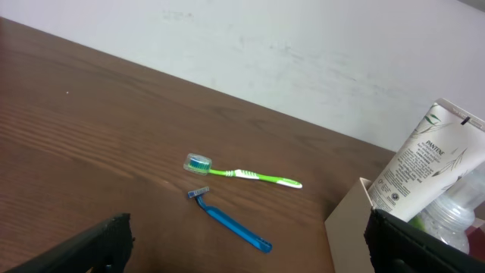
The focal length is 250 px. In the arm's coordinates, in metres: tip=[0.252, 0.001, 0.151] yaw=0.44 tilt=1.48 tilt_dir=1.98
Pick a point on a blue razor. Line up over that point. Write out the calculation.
Blue razor: at (255, 240)
Where the gripper would land: below the image
Gap right in the image ≈ 0.071 m
Gap up in the image ≈ 0.114 m
Image right, in the arm's axes = (cos(yaw), sin(yaw)) = (cos(0.44), sin(0.44)) = (0.905, 0.426)
Image up, in the arm's axes = (-sin(yaw), cos(yaw)) = (-0.426, 0.905)
Move = gap right × image right + gap up × image up = 0.071 × (0.905, 0.426) + 0.114 × (-0.426, 0.905) = (0.016, 0.133) m
Target = tip + move = (0.252, 0.001) + (0.016, 0.133) = (0.268, 0.134) m
Distance to move = √(0.016² + 0.133²) = 0.134 m
Lined up before moving (within 0.02 m)? 0.134 ≥ 0.02, so no
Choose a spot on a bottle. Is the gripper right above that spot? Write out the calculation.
Bottle: at (445, 218)
Where the gripper would land: below the image
Gap right in the image ≈ 0.232 m
Gap up in the image ≈ 0.102 m
Image right, in the arm's axes = (cos(yaw), sin(yaw)) = (cos(0.44), sin(0.44)) = (0.905, 0.426)
Image up, in the arm's axes = (-sin(yaw), cos(yaw)) = (-0.426, 0.905)
Move = gap right × image right + gap up × image up = 0.232 × (0.905, 0.426) + 0.102 × (-0.426, 0.905) = (0.167, 0.191) m
Target = tip + move = (0.252, 0.001) + (0.167, 0.191) = (0.419, 0.192) m
Distance to move = √(0.167² + 0.191²) = 0.254 m
Lined up (within 0.02 m)? 0.254 ≥ 0.02, so no
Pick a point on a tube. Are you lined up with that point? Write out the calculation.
Tube: at (440, 154)
Where the gripper would land: below the image
Gap right in the image ≈ 0.193 m
Gap up in the image ≈ 0.124 m
Image right, in the arm's axes = (cos(yaw), sin(yaw)) = (cos(0.44), sin(0.44)) = (0.905, 0.426)
Image up, in the arm's axes = (-sin(yaw), cos(yaw)) = (-0.426, 0.905)
Move = gap right × image right + gap up × image up = 0.193 × (0.905, 0.426) + 0.124 × (-0.426, 0.905) = (0.122, 0.194) m
Target = tip + move = (0.252, 0.001) + (0.122, 0.194) = (0.374, 0.195) m
Distance to move = √(0.122² + 0.194²) = 0.229 m
Lined up (within 0.02 m)? 0.229 ≥ 0.02, so no
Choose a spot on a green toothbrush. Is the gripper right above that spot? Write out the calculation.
Green toothbrush: at (198, 163)
Where the gripper would land: below the image
Gap right in the image ≈ -0.014 m
Gap up in the image ≈ 0.207 m
Image right, in the arm's axes = (cos(yaw), sin(yaw)) = (cos(0.44), sin(0.44)) = (0.905, 0.426)
Image up, in the arm's axes = (-sin(yaw), cos(yaw)) = (-0.426, 0.905)
Move = gap right × image right + gap up × image up = -0.014 × (0.905, 0.426) + 0.207 × (-0.426, 0.905) = (-0.101, 0.181) m
Target = tip + move = (0.252, 0.001) + (-0.101, 0.181) = (0.151, 0.182) m
Distance to move = √((-0.101)² + 0.181²) = 0.207 m
Lined up (within 0.02 m)? 0.207 ≥ 0.02, so no
